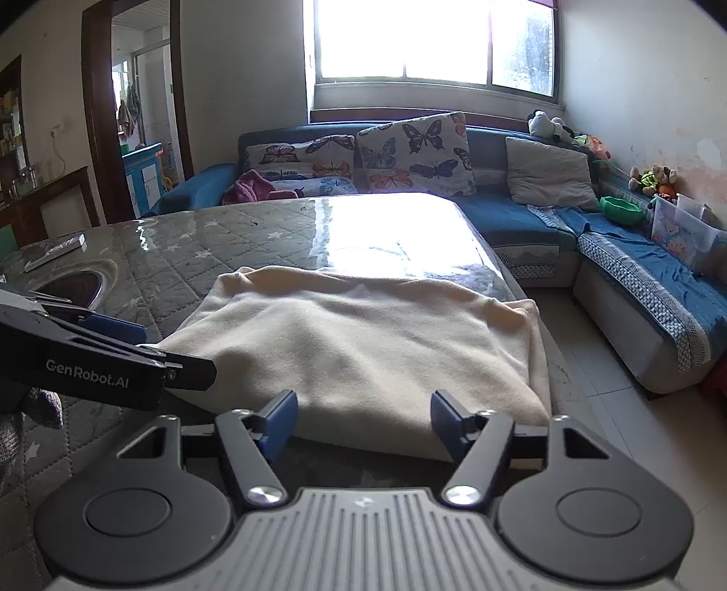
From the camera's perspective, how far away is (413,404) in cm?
17.4

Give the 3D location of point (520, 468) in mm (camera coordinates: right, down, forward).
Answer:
(80, 78, 148)

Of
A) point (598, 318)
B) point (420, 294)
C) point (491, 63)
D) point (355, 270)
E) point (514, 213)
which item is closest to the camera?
point (420, 294)

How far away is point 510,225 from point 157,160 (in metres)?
3.44

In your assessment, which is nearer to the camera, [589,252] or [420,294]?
[420,294]

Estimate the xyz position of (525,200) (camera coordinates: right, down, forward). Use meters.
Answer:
(0.897, -0.646, 1.649)

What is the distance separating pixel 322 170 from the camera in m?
1.66

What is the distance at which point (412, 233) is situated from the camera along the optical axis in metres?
0.43

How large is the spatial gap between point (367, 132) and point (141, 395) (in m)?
1.83

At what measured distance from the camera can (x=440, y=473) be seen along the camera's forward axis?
0.17 meters

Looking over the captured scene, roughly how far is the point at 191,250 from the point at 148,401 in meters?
0.36

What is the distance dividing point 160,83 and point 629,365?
16.624 ft

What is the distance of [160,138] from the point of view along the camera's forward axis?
3.28m

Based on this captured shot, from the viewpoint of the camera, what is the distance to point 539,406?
0.15 m

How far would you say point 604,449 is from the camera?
62 millimetres

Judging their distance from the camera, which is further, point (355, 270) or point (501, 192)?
point (501, 192)

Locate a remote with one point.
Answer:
(55, 250)

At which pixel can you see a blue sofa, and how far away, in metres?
(523, 218), 1.406 metres

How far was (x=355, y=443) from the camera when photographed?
17.3 cm
